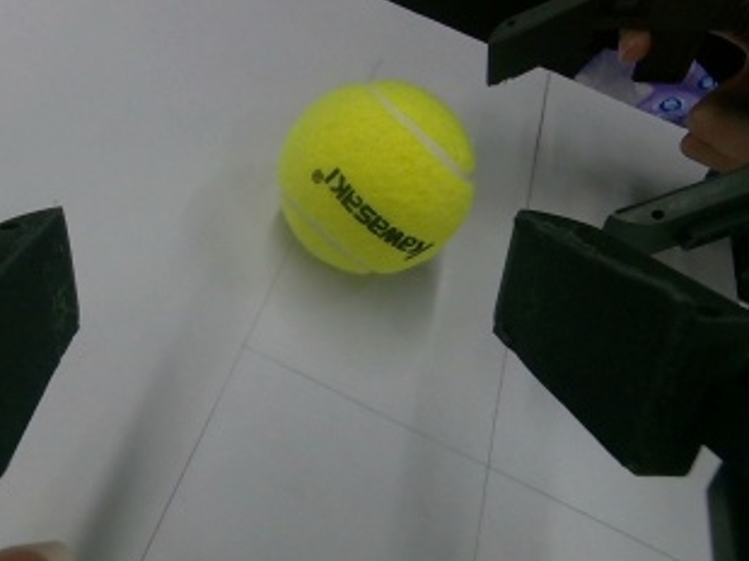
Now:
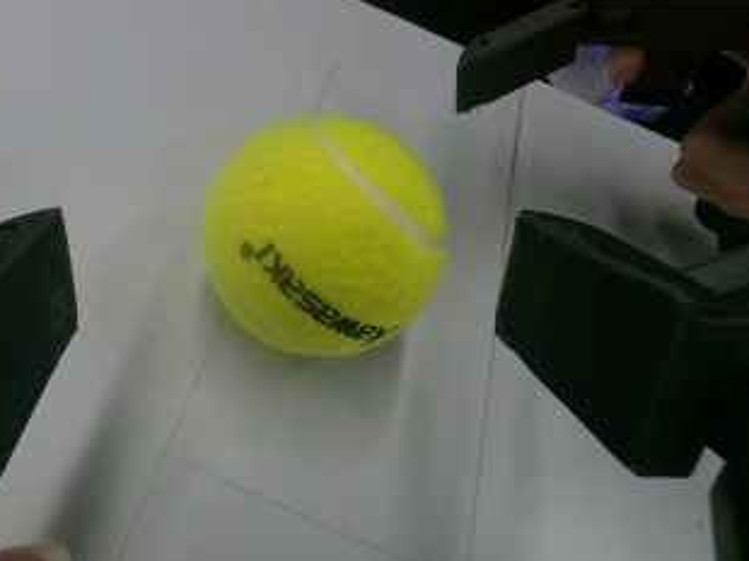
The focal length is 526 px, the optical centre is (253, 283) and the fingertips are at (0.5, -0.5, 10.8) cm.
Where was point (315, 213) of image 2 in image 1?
[372, 145]
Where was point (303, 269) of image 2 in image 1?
[361, 187]
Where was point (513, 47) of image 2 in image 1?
[537, 27]
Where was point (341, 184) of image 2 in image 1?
[392, 124]
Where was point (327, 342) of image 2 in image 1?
[378, 252]
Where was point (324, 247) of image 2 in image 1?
[378, 170]
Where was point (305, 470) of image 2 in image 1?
[356, 365]
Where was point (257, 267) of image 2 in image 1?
[325, 188]
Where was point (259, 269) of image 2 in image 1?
[327, 190]
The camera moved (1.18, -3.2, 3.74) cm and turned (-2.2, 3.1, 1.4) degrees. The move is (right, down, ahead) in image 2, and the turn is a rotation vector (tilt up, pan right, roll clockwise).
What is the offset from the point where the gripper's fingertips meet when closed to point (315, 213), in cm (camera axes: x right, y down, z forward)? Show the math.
Match in image 1: (372, 145)
Lens distortion: small
Corrected for the turn = (372, 145) rotated by (2.2, -3.1, -1.4) degrees = (340, 122)
Parallax in y = 122 - 213 = -91 px
Pixels from centre = 122 - 283 = -161 px
Depth = (focal length * move down - pixels from centre * move ahead) / parallax = (526 * (-3.2) - (-161) * 3.74) / (-91) = (-1683.2 - (-602.14)) / (-91) = -1081.06 / (-91) = 11.9 cm
Right of the camera = (x - centre x) * depth / focal length = (315 - 253) * 11.9 / 526 = 1.4 cm
Down from the camera = (y - centre y) * depth / focal length = (213 - 283) * 11.9 / 526 = -1.6 cm
From the fingertips = (right, down, depth) - fingertips = (1.4, -1.6, 11.9) - (0.5, -0.5, 10.8) = (0.9, -1.1, 1.1) cm
Between the fingers? maybe
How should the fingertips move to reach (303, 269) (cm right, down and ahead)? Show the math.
Match in image 1: (361, 187)
Lens distortion: small
Corrected for the turn = (361, 187) rotated by (2.2, -3.1, -1.4) degrees = (330, 165)
Parallax in y = 165 - 269 = -104 px
Pixels from centre = 165 - 283 = -118 px
Depth = (focal length * move down - pixels from centre * move ahead) / parallax = (526 * (-3.2) - (-118) * 3.74) / (-104) = (-1683.2 - (-441.32)) / (-104) = -1241.88 / (-104) = 11.9 cm
Right of the camera = (x - centre x) * depth / focal length = (303 - 253) * 11.9 / 526 = 1.1 cm
Down from the camera = (y - centre y) * depth / focal length = (269 - 283) * 11.9 / 526 = -0.3 cm
From the fingertips = (right, down, depth) - fingertips = (1.1, -0.3, 11.9) - (0.5, -0.5, 10.8) = (0.6, 0.2, 1.1) cm
Between the fingers? maybe
